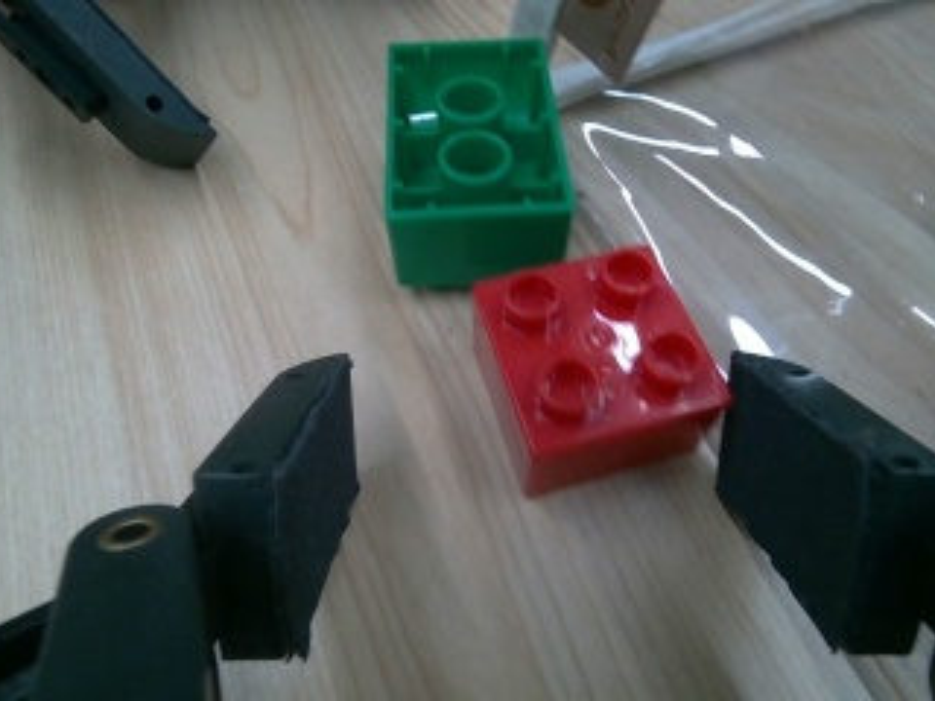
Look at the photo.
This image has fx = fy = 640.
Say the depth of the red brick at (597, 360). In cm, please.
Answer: Approx. 9.5 centimeters
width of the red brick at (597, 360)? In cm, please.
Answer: Approx. 2.9 centimeters
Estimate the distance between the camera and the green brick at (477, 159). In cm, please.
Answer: Approx. 11.6 centimeters
